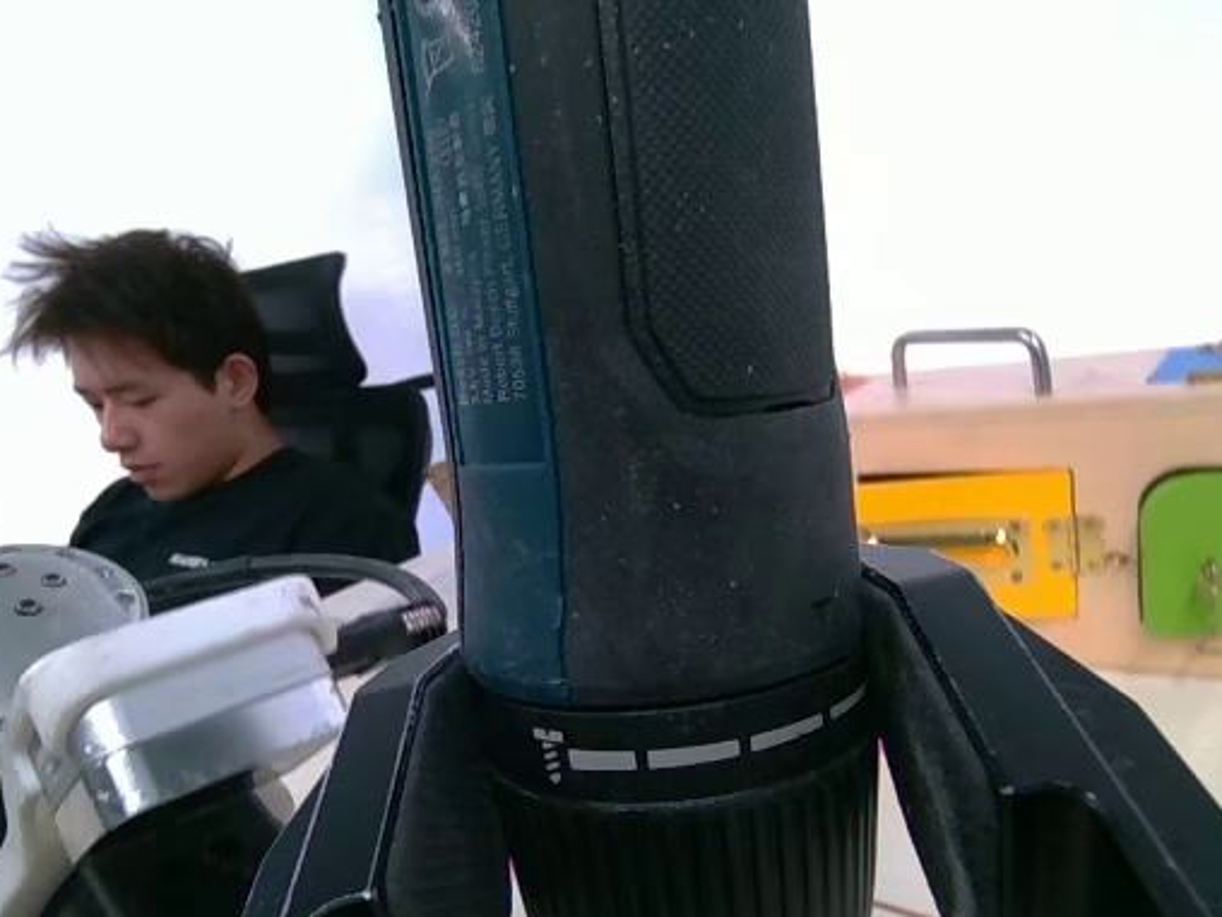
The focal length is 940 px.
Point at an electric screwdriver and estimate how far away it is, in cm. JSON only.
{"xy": [614, 155], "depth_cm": 6.7}
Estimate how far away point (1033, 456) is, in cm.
38.5
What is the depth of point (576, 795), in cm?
8.1
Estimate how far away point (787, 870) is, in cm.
8.4
